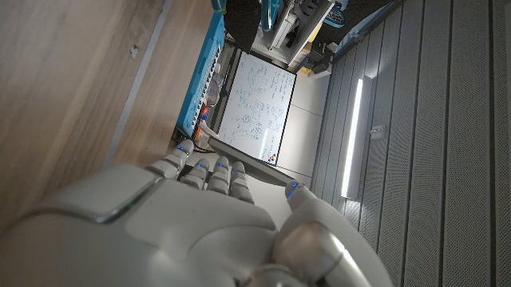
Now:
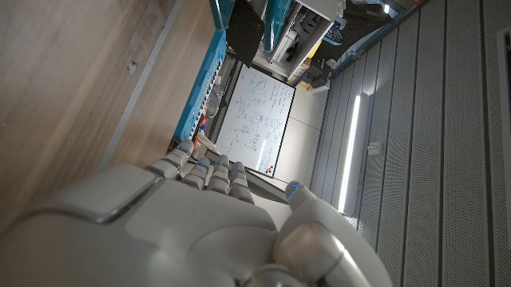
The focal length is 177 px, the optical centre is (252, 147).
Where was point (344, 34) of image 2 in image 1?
[346, 15]
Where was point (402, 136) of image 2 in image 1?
[405, 119]
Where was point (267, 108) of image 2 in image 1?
[268, 96]
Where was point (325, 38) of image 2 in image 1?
[326, 20]
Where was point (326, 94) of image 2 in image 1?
[327, 79]
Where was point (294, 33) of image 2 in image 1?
[293, 17]
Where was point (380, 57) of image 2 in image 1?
[383, 37]
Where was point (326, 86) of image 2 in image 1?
[328, 71]
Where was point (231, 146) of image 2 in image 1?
[233, 135]
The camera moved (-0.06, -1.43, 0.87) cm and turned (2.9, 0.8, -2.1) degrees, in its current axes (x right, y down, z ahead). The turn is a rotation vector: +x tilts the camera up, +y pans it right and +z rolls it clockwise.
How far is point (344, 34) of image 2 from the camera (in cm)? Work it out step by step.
Same point in image 1: (346, 15)
Lens distortion: small, but non-square pixels can throw off triangulation
Depth ≈ 206.8 cm
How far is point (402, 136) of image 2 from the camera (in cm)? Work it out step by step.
Same point in image 1: (405, 119)
Lens distortion: small
With the camera's turn undone = (405, 119) rotated by (-2.9, -0.8, 2.1) degrees = (401, 134)
Disparity in y = 134 − 136 = -2 px, too small to triangulate
Depth ≈ 144.6 cm
